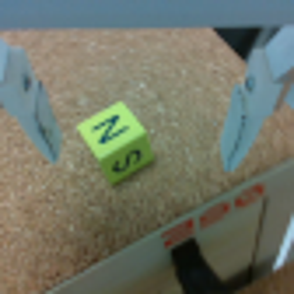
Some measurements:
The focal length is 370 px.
For the small lime-green cube at (120, 145), the width is 0.03 metres.
